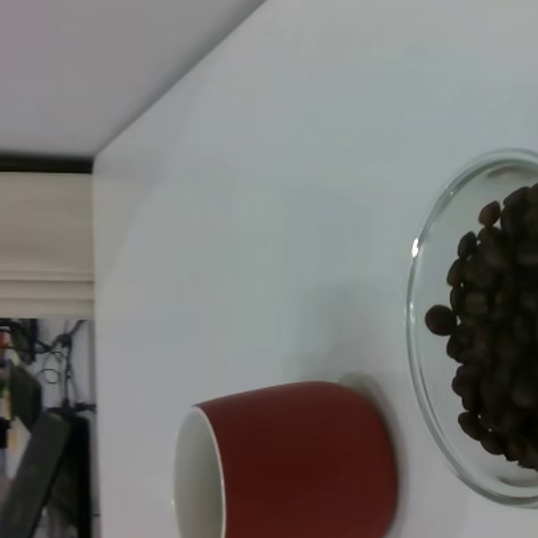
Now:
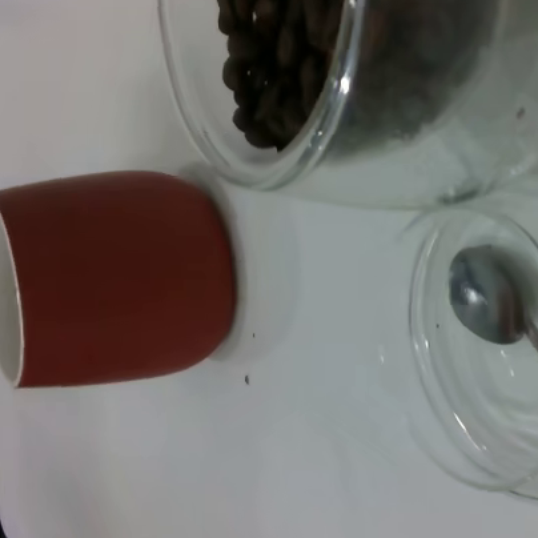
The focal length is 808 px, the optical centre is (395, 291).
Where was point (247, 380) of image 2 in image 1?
out of view
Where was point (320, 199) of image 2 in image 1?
hidden
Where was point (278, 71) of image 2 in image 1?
[516, 393]
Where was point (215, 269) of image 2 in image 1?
[383, 477]
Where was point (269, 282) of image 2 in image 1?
[434, 496]
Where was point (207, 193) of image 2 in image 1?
[376, 401]
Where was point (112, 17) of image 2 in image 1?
[297, 231]
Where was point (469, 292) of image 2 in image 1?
out of view
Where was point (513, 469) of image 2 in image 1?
out of view
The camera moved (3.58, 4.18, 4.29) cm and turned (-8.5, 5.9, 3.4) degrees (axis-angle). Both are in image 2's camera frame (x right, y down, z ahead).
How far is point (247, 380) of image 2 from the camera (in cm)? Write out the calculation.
Match in image 1: out of view, so can't triangulate
Depth ≈ 37.5 cm
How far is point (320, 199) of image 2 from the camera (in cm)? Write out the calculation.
Match in image 1: hidden, so can't triangulate
Depth ≈ 30.3 cm
